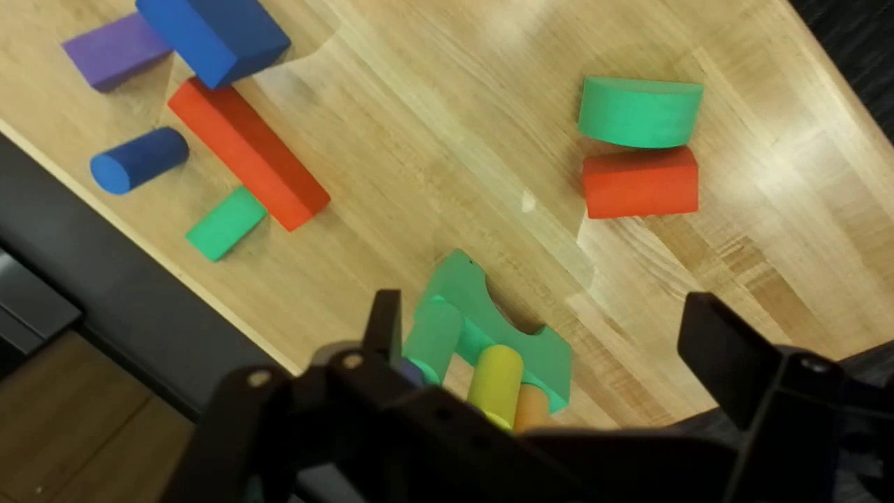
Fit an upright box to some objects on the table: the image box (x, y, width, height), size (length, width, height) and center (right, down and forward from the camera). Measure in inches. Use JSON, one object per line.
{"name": "green half-circle block", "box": [578, 77, 126, 71], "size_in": [2.9, 1.5, 1.7], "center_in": [5.2, -4.0, 14.1]}

